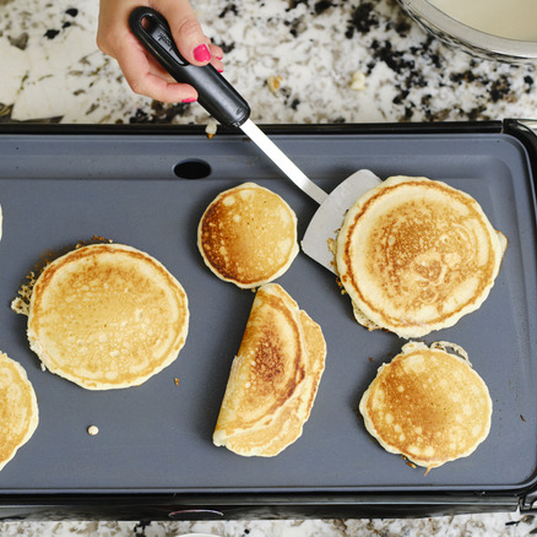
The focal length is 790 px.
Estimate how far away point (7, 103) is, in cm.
65.7
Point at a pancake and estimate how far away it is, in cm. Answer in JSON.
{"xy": [417, 256], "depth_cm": 58.1}
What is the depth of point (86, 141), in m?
0.594
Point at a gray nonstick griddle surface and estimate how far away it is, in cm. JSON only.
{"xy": [167, 229], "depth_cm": 59.3}
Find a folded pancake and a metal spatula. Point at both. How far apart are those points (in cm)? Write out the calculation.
Folded pancake: pixel (271, 378), depth ≈ 56.8 cm
Metal spatula: pixel (239, 115), depth ≈ 56.3 cm
Difference across the image ≈ 18.9 cm
Depth difference = 56.8 - 56.3 = 0.5 cm
Straight-line distance = sqrt(difference across the image^2 + depth difference^2) = sqrt(18.9^2 + 0.5^2) = 18.9 cm
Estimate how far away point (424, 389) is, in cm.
57.1
